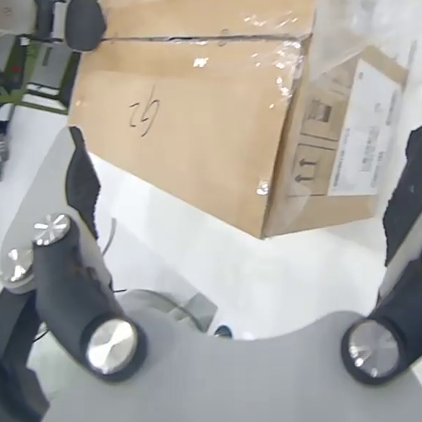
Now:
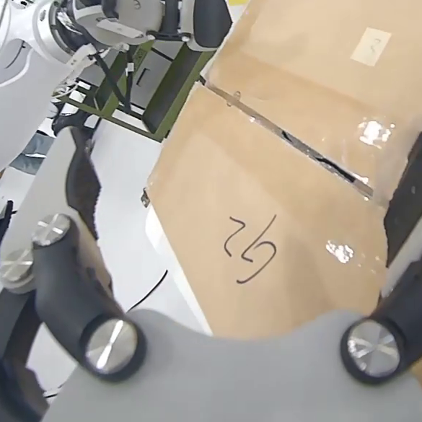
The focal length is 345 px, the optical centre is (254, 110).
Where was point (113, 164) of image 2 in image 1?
[37, 150]
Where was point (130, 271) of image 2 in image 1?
hidden
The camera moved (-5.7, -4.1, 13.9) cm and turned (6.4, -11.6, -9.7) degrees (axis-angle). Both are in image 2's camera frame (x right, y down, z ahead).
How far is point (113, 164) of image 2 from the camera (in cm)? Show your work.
Match in image 1: (37, 150)
Lens distortion: small
With the camera's turn undone = (37, 150) rotated by (-6.4, 11.6, 9.7) degrees = (116, 155)
Parallax in y = 155 - 164 = -9 px, too small to triangulate
Estimated depth ≈ 260.3 cm
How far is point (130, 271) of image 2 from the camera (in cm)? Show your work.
Match in image 1: hidden, so can't triangulate
Estimated depth ≈ 184.2 cm
